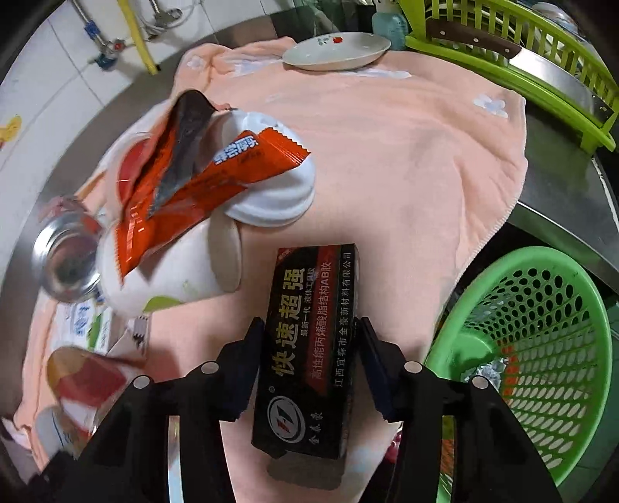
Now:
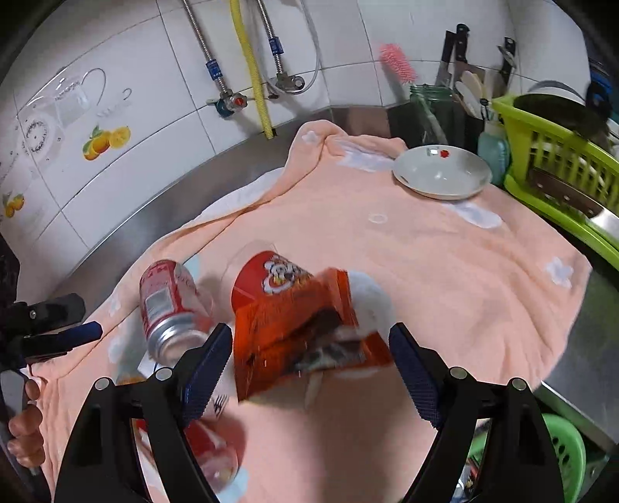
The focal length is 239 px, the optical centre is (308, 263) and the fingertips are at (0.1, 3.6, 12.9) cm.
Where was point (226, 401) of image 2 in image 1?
[148, 327]
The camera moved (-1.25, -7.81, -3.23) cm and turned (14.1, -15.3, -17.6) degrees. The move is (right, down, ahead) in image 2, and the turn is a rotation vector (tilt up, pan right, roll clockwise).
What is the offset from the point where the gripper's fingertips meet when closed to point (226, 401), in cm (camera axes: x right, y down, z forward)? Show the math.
Same point in image 1: (148, 327)
Lens distortion: too large to triangulate
Estimated depth: about 20.2 cm
Right of the camera: about -8.4 cm
Down from the camera: about 14.1 cm
From the fingertips = (right, down, depth) - fingertips = (-8.4, 14.1, 20.2) - (0.1, 3.6, 12.9) = (-8.5, 10.5, 7.3) cm
Is that point where the fingertips would close? no
